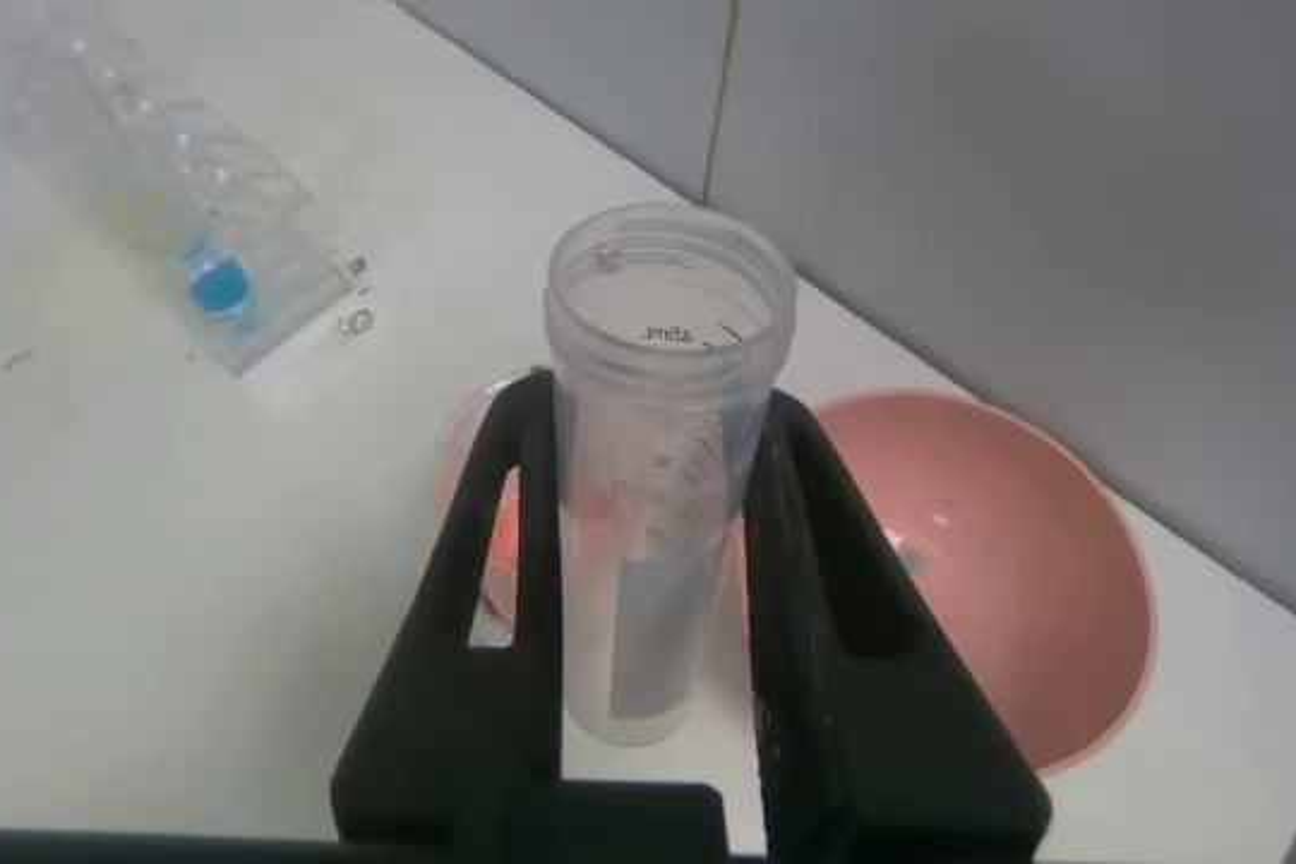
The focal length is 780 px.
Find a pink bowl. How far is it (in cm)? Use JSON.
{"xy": [1002, 519], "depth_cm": 33.1}
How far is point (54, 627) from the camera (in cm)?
35.5
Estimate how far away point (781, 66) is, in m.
0.35
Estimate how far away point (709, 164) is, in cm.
43.5
